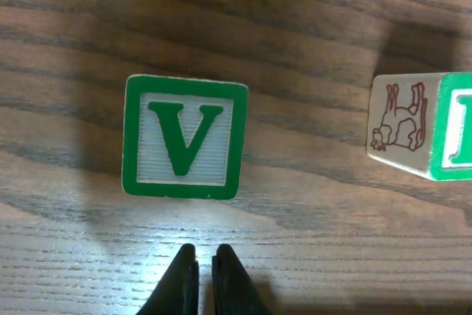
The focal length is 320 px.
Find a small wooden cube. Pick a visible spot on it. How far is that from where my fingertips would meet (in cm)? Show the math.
Where the fingertips would meet: at (199, 263), depth ≈ 9.5 cm
Small wooden cube: at (442, 114), depth ≈ 8.7 cm
Ahead = object depth - fingertip depth = 8.7 - 9.5 = -0.8 cm
Right of the fingertips ≈ 6.6 cm
Down from the fingertips ≈ -4.3 cm
Distance = sqrt(ahead^2 + right^2 + down^2) = sqrt((-0.8)^2 + 6.6^2 + (-4.3)^2) = 7.9 cm
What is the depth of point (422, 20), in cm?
11.1
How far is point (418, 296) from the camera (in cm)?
13.5
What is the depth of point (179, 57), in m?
0.104
